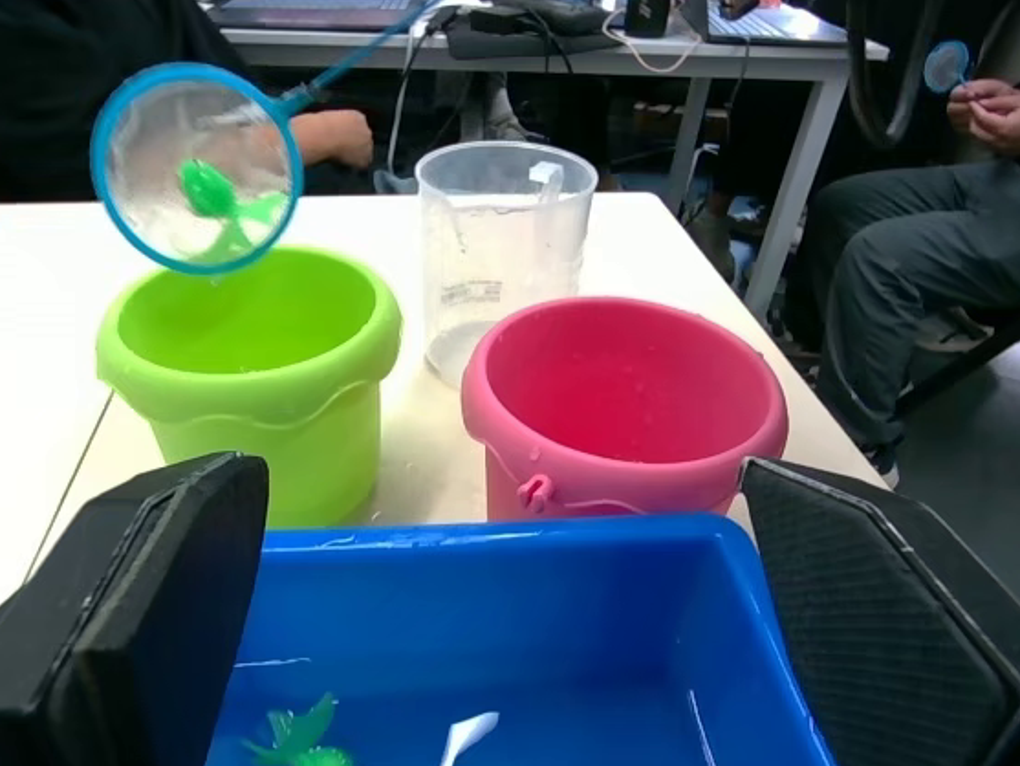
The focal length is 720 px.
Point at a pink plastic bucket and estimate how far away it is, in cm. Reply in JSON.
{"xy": [608, 405], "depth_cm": 31.2}
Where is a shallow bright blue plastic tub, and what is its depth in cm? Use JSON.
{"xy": [654, 748], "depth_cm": 21.8}
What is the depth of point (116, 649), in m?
0.056
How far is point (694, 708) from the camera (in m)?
0.224
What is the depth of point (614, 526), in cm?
21.1
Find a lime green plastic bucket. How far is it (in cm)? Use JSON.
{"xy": [268, 338], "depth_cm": 31.9}
